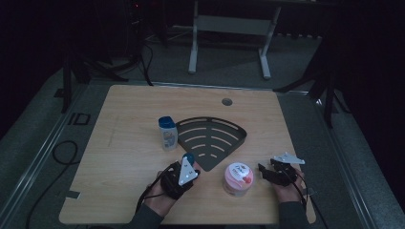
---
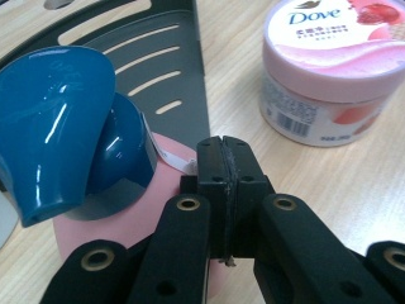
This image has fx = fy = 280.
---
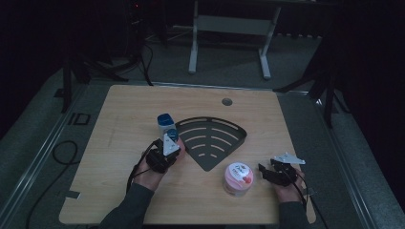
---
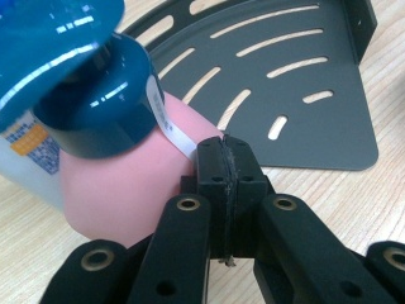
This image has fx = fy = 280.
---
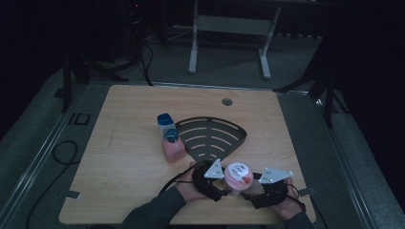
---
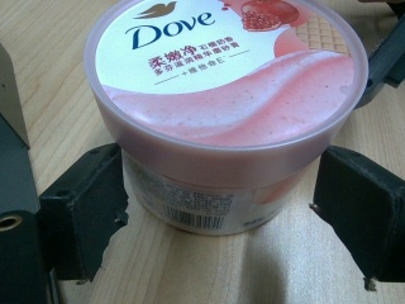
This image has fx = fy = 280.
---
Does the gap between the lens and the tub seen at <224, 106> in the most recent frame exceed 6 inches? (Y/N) N
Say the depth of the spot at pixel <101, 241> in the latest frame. 3.0 inches or so.
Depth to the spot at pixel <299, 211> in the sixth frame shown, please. It's 5.4 inches away.
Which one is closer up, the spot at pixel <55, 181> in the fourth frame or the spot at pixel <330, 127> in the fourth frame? The spot at pixel <55, 181> in the fourth frame.
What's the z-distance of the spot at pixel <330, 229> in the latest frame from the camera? It's 5.2 inches away.
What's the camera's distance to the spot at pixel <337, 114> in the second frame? Its depth is about 7.0 inches.
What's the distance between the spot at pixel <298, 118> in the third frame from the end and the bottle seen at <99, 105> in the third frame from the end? 6.9 inches or so.
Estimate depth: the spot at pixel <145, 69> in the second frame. That's 11.1 inches.
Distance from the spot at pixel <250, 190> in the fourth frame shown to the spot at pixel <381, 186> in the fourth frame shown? Straight line: 5.6 inches.
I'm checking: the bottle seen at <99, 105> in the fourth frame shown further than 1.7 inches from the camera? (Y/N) Y
